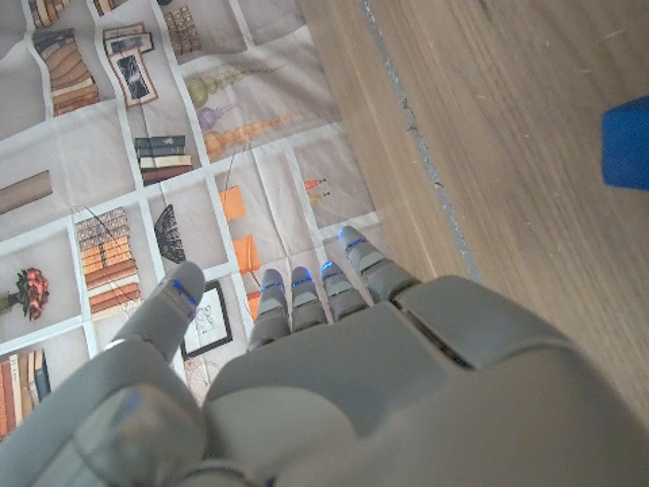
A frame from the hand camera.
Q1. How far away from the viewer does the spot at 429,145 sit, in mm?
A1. 296 mm

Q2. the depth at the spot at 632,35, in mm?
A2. 125 mm

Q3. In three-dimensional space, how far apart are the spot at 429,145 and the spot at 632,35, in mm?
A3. 172 mm

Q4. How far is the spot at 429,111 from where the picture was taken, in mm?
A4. 276 mm

